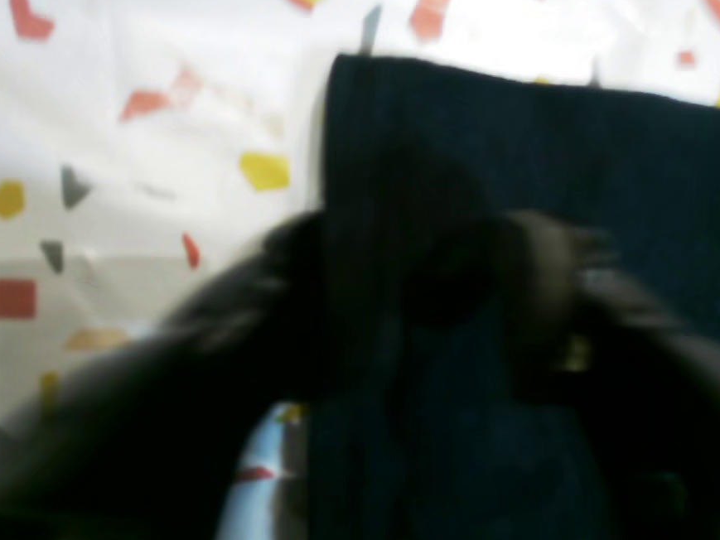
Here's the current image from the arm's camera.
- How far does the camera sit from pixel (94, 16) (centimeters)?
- 11.1 centimeters
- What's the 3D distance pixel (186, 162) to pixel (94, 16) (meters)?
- 0.038 meters
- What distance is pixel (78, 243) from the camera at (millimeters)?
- 116 millimeters
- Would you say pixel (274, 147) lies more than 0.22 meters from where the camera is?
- No
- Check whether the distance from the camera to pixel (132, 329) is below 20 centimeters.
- Yes
